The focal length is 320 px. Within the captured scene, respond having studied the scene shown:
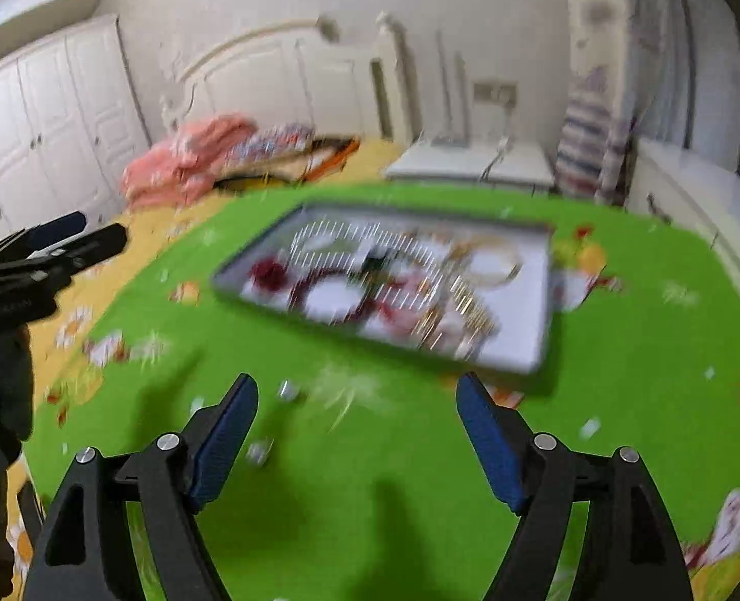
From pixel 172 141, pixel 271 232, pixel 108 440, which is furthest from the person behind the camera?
pixel 172 141

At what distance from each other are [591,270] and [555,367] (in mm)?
131

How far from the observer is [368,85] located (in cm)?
107.3

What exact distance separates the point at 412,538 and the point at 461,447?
0.202 feet

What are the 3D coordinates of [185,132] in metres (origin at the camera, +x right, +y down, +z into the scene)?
(-0.886, -0.819, 1.176)

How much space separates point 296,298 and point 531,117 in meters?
1.197

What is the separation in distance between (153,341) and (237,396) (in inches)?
10.64

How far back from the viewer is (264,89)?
1213mm

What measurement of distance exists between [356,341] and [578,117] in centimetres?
94.8

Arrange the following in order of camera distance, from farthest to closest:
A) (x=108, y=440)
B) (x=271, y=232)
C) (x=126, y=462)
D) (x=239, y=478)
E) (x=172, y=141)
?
(x=172, y=141), (x=271, y=232), (x=108, y=440), (x=239, y=478), (x=126, y=462)

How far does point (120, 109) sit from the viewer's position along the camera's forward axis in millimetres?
1408

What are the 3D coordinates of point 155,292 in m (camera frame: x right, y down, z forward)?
(-0.287, -0.010, 0.351)

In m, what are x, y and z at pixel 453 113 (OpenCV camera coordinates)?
(0.341, -0.748, 1.072)

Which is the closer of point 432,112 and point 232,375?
point 232,375

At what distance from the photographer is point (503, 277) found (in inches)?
10.31

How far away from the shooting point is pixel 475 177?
0.843 metres

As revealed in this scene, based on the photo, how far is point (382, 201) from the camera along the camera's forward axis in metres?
0.419

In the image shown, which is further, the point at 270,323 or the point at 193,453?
the point at 270,323

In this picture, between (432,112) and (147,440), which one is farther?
(432,112)

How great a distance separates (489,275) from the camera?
26.6 centimetres

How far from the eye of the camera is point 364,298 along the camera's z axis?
263mm

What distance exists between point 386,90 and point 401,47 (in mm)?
204

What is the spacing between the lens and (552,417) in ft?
0.541
